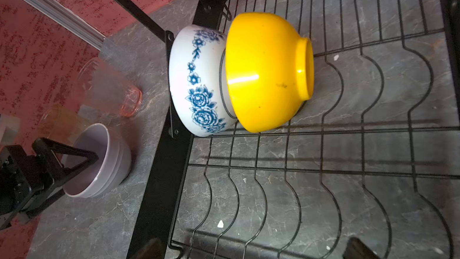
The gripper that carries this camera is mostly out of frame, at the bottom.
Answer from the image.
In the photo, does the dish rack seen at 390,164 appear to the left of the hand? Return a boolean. False
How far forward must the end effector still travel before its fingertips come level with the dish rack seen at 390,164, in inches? 3.6 in.
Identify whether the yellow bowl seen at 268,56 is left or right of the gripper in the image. Right.
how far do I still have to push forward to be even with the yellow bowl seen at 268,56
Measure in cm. 10.5 cm.
